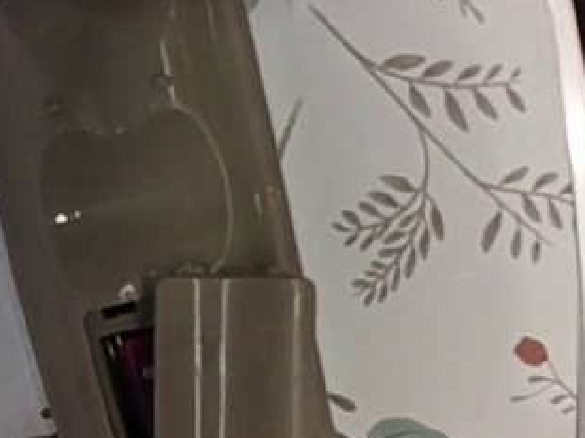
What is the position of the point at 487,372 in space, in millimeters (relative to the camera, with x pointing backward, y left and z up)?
(-130, -42, -32)

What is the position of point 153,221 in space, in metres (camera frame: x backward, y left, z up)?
(-0.097, 0.021, 0.000)

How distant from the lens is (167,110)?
9.6 cm

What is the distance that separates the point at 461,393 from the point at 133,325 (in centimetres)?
7.1

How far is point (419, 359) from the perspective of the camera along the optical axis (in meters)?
0.128

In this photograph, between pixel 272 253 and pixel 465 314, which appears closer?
pixel 272 253

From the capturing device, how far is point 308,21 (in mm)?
120

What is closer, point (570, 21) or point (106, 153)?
point (106, 153)

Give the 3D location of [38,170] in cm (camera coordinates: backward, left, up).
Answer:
(-9.6, 4.0, 0.7)

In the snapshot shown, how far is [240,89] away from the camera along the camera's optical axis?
9.8 centimetres

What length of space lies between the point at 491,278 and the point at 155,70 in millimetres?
78

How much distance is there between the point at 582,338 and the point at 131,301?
98mm

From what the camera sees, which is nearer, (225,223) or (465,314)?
(225,223)

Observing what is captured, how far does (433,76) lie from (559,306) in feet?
0.184

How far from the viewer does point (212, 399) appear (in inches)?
3.58

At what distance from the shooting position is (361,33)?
0.398 ft

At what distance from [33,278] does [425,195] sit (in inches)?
2.94

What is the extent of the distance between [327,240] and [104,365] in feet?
0.159

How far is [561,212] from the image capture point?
13.0 centimetres

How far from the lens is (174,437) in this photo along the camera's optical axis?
0.294 feet

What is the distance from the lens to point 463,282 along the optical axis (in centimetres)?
12.8
